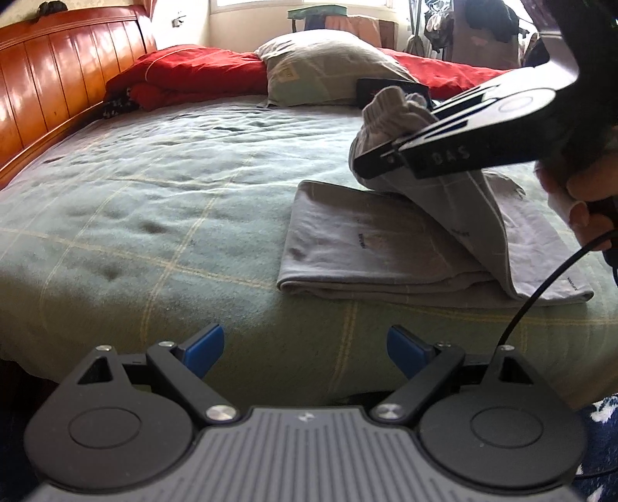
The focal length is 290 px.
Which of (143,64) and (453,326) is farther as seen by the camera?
(143,64)

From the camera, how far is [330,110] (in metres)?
0.63

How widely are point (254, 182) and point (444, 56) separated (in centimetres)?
196.5

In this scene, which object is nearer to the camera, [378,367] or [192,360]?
[192,360]

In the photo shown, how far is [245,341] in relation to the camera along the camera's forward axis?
193 mm

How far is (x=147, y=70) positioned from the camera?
0.70 m

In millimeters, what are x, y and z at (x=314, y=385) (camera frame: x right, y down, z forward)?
(6, 88, 190)

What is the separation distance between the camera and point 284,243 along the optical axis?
24.3cm

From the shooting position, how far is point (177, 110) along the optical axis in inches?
28.03

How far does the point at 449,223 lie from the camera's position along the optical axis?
0.18m

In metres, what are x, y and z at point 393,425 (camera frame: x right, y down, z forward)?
(0.019, 0.037, 0.054)

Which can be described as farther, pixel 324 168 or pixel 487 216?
pixel 324 168

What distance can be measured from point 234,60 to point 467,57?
61.47 inches

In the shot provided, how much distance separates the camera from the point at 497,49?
122.9 cm

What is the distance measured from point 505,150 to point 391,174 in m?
0.11

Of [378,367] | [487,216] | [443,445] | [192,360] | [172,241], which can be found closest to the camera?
[443,445]

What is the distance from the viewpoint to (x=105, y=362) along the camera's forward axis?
77mm

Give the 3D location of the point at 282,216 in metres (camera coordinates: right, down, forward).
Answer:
(-0.024, -0.043, 0.280)

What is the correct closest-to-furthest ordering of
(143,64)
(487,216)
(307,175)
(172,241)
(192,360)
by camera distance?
(192,360) → (487,216) → (172,241) → (307,175) → (143,64)

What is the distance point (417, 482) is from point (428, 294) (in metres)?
0.19

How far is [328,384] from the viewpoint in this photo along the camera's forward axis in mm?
189

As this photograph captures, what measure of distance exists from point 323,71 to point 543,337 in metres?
0.76

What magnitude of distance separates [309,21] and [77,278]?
2.04 meters
